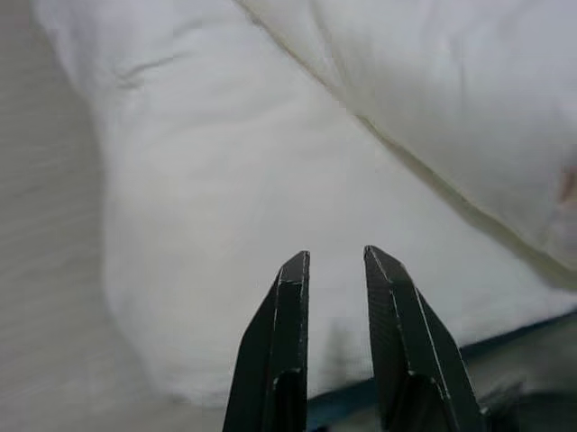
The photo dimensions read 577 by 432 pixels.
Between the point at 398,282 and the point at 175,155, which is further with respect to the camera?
the point at 175,155

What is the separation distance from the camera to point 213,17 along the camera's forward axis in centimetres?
28.4

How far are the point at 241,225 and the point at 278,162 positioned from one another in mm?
48

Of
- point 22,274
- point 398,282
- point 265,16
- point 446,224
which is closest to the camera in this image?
point 398,282

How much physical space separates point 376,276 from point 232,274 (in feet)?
0.40

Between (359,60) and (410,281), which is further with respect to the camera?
(359,60)

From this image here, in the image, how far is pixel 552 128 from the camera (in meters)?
0.16

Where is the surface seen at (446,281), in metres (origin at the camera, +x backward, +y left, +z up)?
(-0.206, -0.088, -0.037)

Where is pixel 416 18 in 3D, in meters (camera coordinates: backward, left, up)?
(-0.227, -0.079, 0.123)

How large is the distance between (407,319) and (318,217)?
142 millimetres

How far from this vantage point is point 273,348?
7.2cm

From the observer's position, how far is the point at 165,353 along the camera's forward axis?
0.20 metres

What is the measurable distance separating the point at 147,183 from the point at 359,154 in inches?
5.39

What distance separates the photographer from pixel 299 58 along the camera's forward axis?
26.7 centimetres

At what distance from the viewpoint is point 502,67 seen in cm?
18.2

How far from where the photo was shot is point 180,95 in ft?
0.84

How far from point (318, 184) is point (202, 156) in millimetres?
76

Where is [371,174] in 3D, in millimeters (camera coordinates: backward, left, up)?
(-229, -51, 26)

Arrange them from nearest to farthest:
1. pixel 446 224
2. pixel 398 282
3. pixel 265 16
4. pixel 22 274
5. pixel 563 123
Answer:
pixel 398 282 < pixel 563 123 < pixel 446 224 < pixel 265 16 < pixel 22 274

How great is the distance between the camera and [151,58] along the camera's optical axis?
0.27 meters

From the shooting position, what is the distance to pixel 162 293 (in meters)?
0.21

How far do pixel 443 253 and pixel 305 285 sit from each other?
0.487 ft
